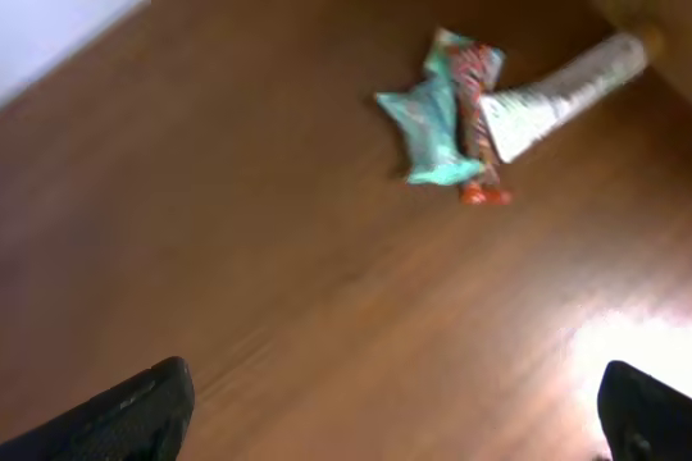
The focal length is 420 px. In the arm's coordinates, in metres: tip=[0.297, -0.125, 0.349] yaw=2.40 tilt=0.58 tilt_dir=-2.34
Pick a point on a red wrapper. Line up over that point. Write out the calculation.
Red wrapper: pixel (474, 108)
Going straight down, the gripper lands at: (390, 312)
Gap right in the picture ~ 0.091 m
Gap up in the picture ~ 0.223 m
Picture right, in the arm's axes = (cos(yaw), sin(yaw)) = (cos(2.40), sin(2.40)) = (-0.737, 0.675)
Picture up, in the arm's axes = (-sin(yaw), cos(yaw)) = (-0.675, -0.737)
Move = gap right * picture right + gap up * picture up = 0.091 * (-0.737, 0.675) + 0.223 * (-0.675, -0.737) = (-0.218, -0.103) m
New position = tip + move = (0.297, -0.125) + (-0.218, -0.103) = (0.079, -0.228) m
Distance to move = sqrt((-0.218)**2 + (-0.103)**2) = 0.241 m
Lined up already (within 0.02 m)? 0.241 >= 0.02, so no
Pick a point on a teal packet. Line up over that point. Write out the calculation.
Teal packet: pixel (426, 122)
Going straight down, the gripper lands at: (390, 312)
Gap right in the picture ~ 0.036 m
Gap up in the picture ~ 0.199 m
Picture right, in the arm's axes = (cos(yaw), sin(yaw)) = (cos(2.40), sin(2.40)) = (-0.737, 0.675)
Picture up, in the arm's axes = (-sin(yaw), cos(yaw)) = (-0.675, -0.737)
Move = gap right * picture right + gap up * picture up = 0.036 * (-0.737, 0.675) + 0.199 * (-0.675, -0.737) = (-0.161, -0.122) m
New position = tip + move = (0.297, -0.125) + (-0.161, -0.122) = (0.136, -0.247) m
Distance to move = sqrt((-0.161)**2 + (-0.122)**2) = 0.202 m
Lined up already (within 0.02 m)? 0.202 >= 0.02, so no
